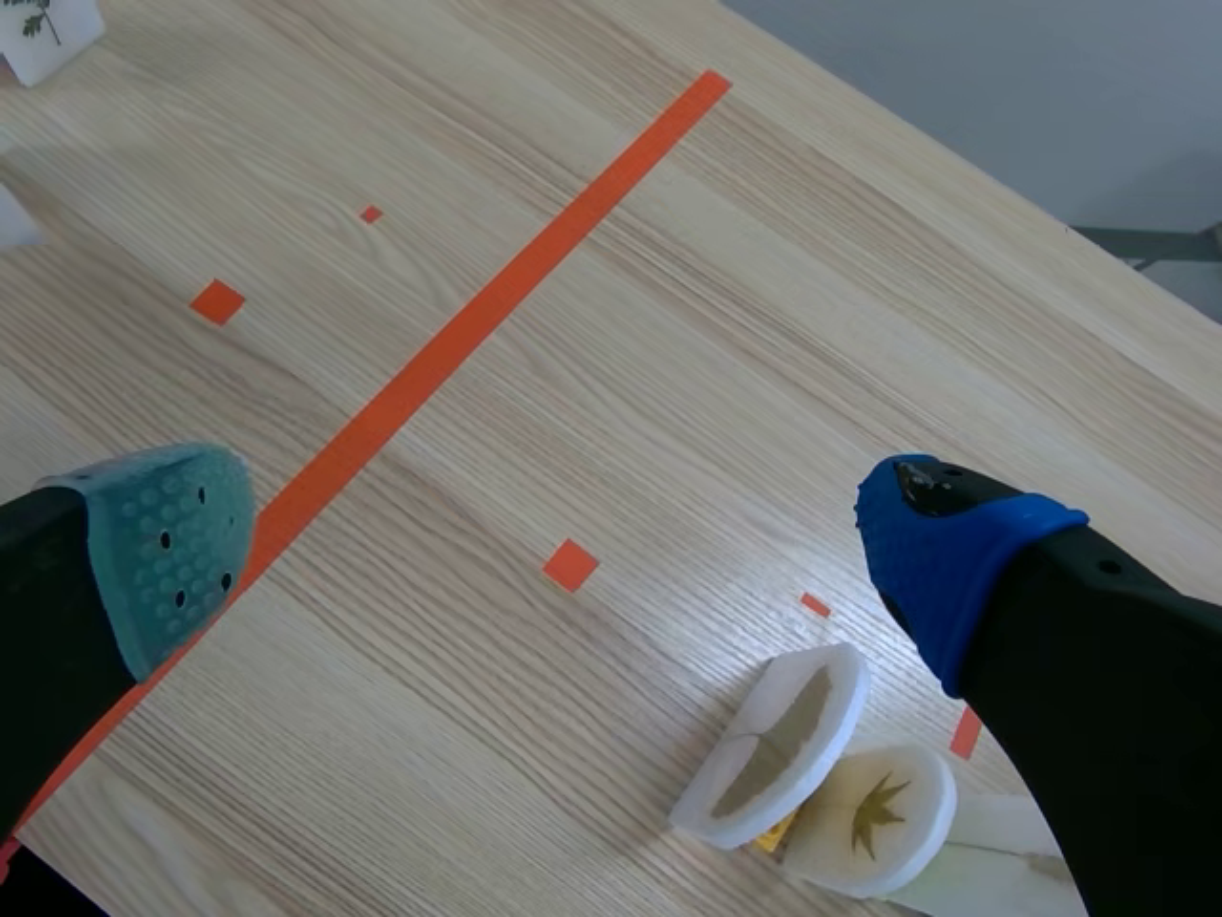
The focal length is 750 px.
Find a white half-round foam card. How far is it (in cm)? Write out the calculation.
Position in the image: (795, 721)
Edge pixels: (714, 845), (847, 644)
Size in pixels = sqrt((847 - 714)**2 + (845 - 644)**2) = 241 px
True size ~ 8.8 cm
Distance from the camera = focal length * true size / size in pixels = 750 * 8.8 / 241 = 27.4 cm
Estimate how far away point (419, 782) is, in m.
0.304
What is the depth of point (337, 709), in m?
0.308
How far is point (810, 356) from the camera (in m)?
0.421
